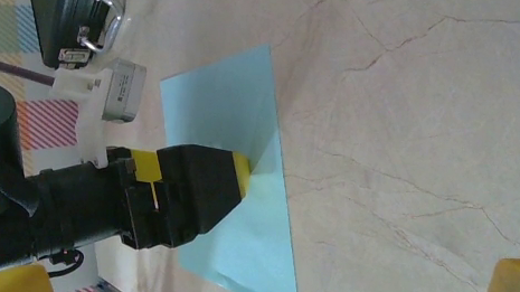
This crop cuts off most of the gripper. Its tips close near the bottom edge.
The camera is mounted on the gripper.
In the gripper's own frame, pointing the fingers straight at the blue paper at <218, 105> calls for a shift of 1.6 inches to the left and 3.1 inches down.
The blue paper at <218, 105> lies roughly 11.2 inches from the fingertips.
